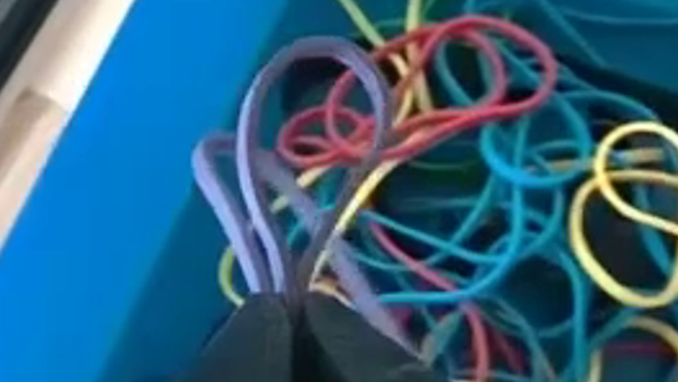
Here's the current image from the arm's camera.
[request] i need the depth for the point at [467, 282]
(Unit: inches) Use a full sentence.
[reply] Along the camera's viewing axis, the point at [467, 282] is 8.6 in out.
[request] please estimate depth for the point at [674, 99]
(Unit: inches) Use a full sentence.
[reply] In camera coordinates, the point at [674, 99] has a depth of 10.0 in.
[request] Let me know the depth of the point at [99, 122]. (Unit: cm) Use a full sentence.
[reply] From the lens, the point at [99, 122] is about 22.1 cm away.
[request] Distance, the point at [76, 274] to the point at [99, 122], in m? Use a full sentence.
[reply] Between the point at [76, 274] and the point at [99, 122], the distance is 0.045 m.
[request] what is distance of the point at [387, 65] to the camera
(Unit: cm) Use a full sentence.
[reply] The point at [387, 65] lies at roughly 25.7 cm from the camera.
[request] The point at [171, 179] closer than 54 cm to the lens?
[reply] Yep
